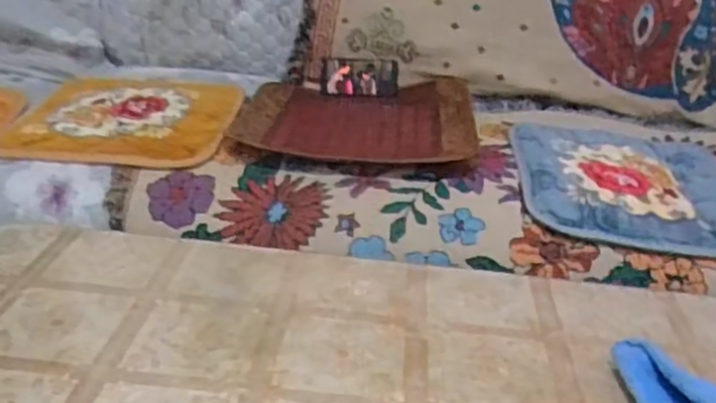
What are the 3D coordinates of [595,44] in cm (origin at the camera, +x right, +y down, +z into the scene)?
(45.9, -30.4, 132.6)

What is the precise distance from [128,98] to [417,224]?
62.2 centimetres

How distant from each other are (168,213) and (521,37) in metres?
0.756

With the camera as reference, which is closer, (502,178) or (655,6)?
(502,178)

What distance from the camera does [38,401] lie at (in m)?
0.492

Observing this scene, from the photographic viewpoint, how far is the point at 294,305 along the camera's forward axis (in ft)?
2.014

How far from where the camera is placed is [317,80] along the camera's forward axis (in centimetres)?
142.1

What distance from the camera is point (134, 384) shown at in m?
0.513

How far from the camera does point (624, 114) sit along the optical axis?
53.78 inches

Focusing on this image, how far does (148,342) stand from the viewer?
55.6cm

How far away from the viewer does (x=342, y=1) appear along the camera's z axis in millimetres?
1371

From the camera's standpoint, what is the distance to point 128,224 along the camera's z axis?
1.029 metres

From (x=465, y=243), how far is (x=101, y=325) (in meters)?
0.582

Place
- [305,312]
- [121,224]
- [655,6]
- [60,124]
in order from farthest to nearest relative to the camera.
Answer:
[655,6], [60,124], [121,224], [305,312]

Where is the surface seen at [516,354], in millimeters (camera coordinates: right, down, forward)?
(131, 127, 569)

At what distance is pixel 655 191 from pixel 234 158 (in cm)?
67.9

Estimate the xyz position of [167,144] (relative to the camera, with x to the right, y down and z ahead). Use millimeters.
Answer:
(-314, -94, 1131)

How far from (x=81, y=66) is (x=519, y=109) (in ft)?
2.987

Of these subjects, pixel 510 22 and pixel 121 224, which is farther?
pixel 510 22

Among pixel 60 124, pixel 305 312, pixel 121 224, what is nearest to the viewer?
pixel 305 312

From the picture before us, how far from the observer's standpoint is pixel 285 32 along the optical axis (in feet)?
4.584

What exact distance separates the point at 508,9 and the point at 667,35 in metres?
0.306

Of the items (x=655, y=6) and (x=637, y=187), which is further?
(x=655, y=6)
